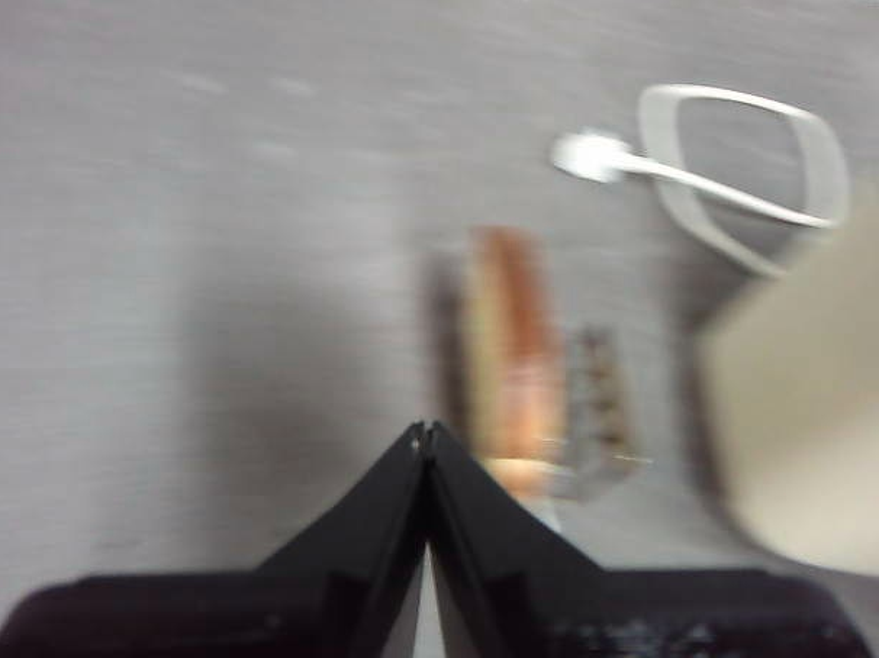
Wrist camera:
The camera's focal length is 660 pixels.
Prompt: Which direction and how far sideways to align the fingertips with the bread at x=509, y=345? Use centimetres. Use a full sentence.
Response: Laterally, the bread at x=509, y=345 lies away from the gripper tips by 3 centimetres to the right.

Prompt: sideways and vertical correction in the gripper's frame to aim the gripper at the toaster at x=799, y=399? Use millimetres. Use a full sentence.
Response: To center the toaster at x=799, y=399 on the tool axis, the gripper moves 174 millimetres to the right and 76 millimetres down.

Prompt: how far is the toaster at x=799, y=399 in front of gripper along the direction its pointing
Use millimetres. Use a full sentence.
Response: The approach depth from the fingertips to the toaster at x=799, y=399 is about 170 millimetres.

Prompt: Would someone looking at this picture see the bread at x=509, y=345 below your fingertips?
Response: No.

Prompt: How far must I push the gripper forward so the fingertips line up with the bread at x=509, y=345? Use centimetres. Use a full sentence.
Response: Moving straight along its axis, the tool tip reaches the level of the bread at x=509, y=345 after 12 centimetres.

